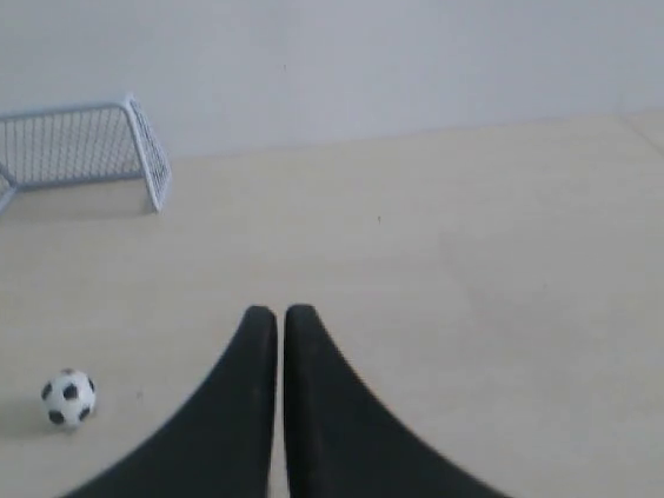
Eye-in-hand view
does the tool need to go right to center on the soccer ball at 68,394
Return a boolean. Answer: False
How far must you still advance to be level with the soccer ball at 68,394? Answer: Approximately 21.3 cm
